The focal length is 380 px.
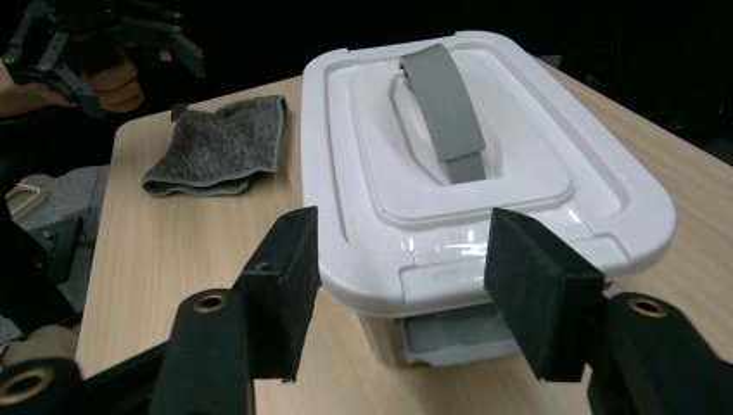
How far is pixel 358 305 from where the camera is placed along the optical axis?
0.15 m

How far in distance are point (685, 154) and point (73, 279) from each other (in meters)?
1.55

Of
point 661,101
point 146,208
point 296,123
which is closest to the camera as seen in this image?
point 146,208

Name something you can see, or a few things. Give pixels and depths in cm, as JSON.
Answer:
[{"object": "grey latch", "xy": [458, 332], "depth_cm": 15.7}, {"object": "grey handle", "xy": [445, 95], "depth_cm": 19.1}]

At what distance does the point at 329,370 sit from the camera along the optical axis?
0.852 feet

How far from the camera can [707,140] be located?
4.665 feet

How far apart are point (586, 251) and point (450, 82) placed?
103mm

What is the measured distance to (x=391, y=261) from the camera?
0.511 ft

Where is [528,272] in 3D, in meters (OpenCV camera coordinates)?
(0.035, 0.014, 0.081)

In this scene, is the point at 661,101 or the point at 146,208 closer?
the point at 146,208

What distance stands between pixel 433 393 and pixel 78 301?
4.267 ft

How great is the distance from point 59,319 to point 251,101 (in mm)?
438

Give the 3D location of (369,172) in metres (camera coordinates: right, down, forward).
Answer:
(0.002, -0.019, 0.198)

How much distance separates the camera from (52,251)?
1.27m

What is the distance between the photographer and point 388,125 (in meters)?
0.23

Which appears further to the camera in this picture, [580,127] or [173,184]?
[173,184]

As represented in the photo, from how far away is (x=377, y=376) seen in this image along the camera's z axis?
0.25m

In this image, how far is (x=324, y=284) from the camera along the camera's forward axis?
0.16 metres
